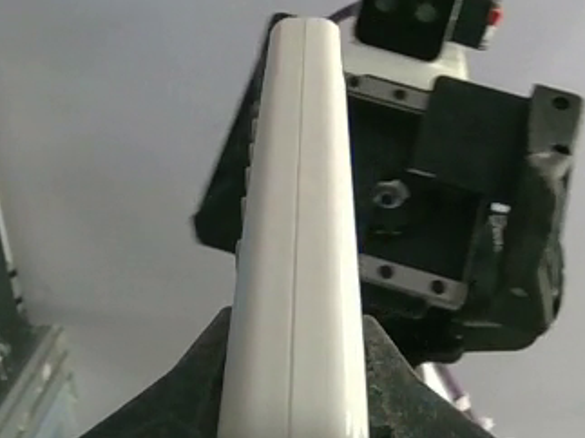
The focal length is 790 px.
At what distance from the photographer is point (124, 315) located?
2.732ft

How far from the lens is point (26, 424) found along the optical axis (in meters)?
0.734

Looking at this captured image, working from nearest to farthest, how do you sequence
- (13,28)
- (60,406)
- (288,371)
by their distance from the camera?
(288,371)
(13,28)
(60,406)

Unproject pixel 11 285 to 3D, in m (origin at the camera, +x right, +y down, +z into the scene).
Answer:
(-0.261, 0.062, 0.732)

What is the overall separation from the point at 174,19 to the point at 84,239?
0.798ft

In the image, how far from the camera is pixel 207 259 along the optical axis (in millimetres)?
804

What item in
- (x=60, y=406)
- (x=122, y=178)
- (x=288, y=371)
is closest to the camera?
(x=288, y=371)

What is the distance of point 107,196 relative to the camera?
78.2 cm

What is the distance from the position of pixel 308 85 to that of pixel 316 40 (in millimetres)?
22

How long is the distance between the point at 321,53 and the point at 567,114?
175 millimetres

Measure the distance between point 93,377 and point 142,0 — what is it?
0.410 metres

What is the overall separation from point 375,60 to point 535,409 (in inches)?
25.37

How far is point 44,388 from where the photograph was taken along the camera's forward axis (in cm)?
78.8

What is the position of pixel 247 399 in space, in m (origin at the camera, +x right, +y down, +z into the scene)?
(-0.005, 0.020, 0.087)

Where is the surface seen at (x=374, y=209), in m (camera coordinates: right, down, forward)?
(0.032, -0.004, 0.302)

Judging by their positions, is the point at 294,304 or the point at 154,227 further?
the point at 154,227

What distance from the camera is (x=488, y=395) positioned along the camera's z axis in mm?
860

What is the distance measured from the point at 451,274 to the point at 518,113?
74 millimetres

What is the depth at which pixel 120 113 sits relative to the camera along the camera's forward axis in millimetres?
749

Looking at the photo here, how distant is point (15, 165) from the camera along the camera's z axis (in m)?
0.772

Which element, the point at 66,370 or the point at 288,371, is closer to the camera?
the point at 288,371

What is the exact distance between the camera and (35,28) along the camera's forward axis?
72.3 cm

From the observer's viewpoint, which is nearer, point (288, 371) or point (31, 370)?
point (288, 371)
